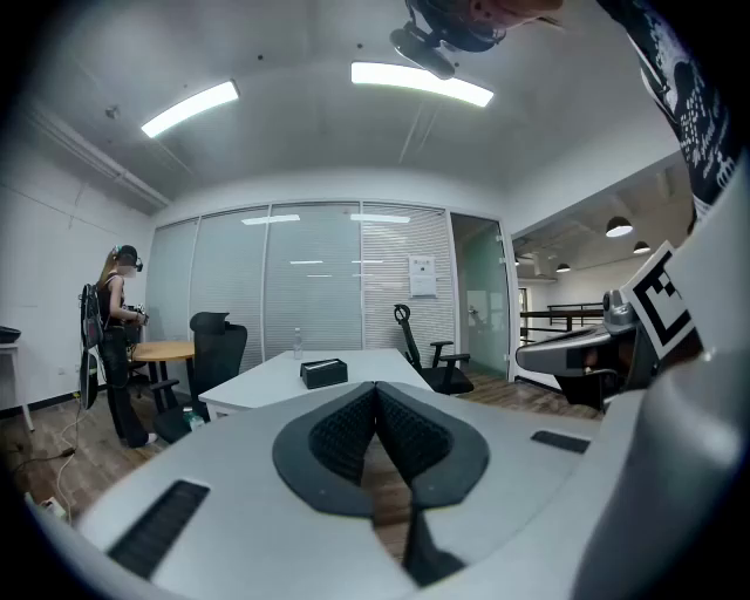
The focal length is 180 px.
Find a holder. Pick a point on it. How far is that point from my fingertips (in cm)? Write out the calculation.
Where the fingertips would meet: at (384, 379), depth ≈ 11.0 cm
Holder: at (324, 373), depth ≈ 76.6 cm
Forward = object depth − fingertip depth = 76.6 − 11.0 = 65.6 cm
Right of the fingertips ≈ -23.3 cm
Down from the fingertips ≈ 29.3 cm
Distance = √(forward² + right² + down²) = √(65.6² + (-23.3)² + 29.3²) = 75.5 cm
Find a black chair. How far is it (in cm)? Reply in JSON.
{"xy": [444, 377], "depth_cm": 126.5}
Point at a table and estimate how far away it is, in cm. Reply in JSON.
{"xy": [271, 381], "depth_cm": 77.5}
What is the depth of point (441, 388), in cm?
127.8
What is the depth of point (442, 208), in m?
2.034
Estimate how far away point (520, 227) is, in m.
1.983
